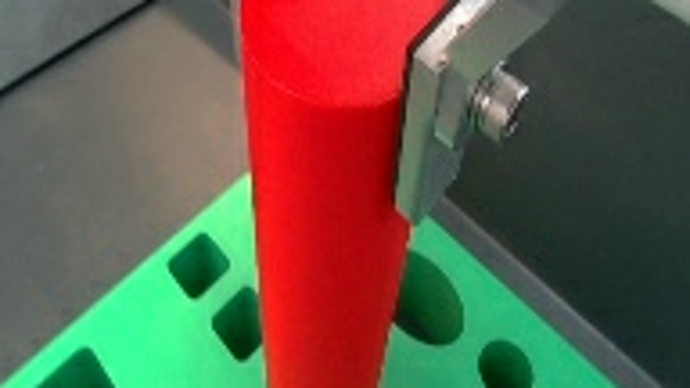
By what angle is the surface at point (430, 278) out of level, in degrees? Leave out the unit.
89
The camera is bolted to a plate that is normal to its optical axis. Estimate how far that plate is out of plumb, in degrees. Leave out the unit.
46
